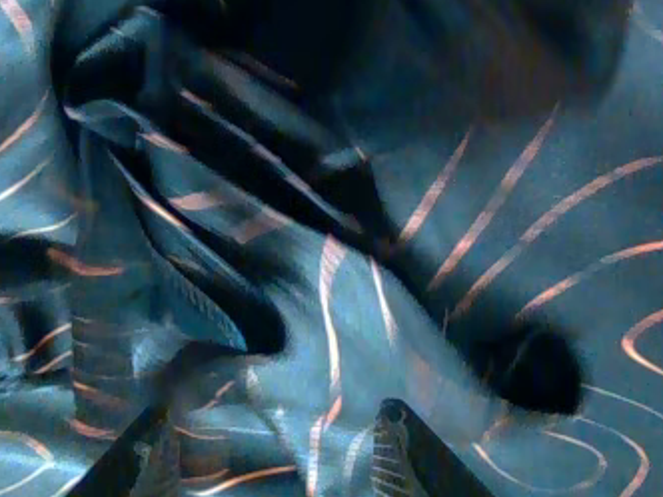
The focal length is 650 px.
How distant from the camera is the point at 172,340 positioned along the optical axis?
0.163 meters

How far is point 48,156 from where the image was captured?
5.56 inches

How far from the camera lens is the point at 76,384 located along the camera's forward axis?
16.7cm

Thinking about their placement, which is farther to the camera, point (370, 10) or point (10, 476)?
point (10, 476)

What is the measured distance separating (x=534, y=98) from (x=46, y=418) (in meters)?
0.151

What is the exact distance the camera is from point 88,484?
0.222 ft

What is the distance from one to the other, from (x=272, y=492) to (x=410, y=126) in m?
0.118

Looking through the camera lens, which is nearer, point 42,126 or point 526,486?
point 42,126

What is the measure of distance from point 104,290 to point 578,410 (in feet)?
0.421

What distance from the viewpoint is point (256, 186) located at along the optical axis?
14.2cm

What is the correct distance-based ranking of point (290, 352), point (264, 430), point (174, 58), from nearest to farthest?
point (174, 58) < point (290, 352) < point (264, 430)

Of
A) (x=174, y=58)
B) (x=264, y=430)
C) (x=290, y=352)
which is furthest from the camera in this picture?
(x=264, y=430)

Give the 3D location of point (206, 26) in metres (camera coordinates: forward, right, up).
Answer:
(0.136, -0.027, 0.048)

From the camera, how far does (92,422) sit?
17.4cm

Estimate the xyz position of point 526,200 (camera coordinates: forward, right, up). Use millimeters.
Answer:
(154, 44, 11)

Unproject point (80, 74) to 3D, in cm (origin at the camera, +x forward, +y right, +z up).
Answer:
(13.5, -5.5, 3.8)

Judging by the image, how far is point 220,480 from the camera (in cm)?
19.2

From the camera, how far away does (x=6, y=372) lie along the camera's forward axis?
165mm

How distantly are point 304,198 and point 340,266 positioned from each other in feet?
0.056

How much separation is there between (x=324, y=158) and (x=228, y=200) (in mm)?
23

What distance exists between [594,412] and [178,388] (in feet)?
0.365

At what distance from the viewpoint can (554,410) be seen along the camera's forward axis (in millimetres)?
181
